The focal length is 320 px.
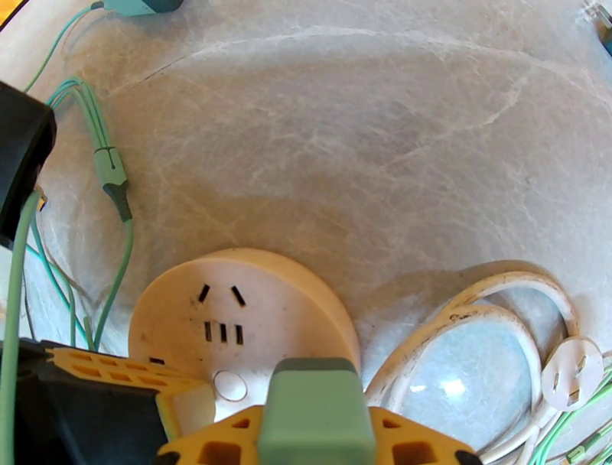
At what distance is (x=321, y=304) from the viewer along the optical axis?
4.07 inches

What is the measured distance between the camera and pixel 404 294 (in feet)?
0.429

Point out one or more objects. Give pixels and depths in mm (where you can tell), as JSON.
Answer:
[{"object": "green plug", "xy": [309, 406], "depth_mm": 69}, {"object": "socket", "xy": [253, 307], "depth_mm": 105}, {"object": "flat white plug", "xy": [571, 373], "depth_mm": 113}, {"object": "white cord", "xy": [475, 313]}]

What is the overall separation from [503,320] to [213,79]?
0.172 metres

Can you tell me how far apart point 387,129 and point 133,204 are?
0.409 feet

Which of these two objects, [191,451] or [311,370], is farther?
[311,370]

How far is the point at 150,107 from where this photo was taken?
5.26 inches

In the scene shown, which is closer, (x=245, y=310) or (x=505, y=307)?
(x=245, y=310)

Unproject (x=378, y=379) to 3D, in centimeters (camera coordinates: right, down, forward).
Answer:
(2.5, 5.3, 12.3)

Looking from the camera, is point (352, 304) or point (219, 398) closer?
point (219, 398)

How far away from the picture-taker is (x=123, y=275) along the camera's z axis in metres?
0.145

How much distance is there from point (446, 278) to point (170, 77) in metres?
0.162

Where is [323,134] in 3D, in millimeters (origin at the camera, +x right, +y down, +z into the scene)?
(3, -47, 127)

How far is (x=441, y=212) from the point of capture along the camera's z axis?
12.5cm

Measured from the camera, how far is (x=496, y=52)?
0.112m

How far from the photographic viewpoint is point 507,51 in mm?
111

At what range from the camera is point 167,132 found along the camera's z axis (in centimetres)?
13.4

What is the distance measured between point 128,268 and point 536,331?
20.8 cm
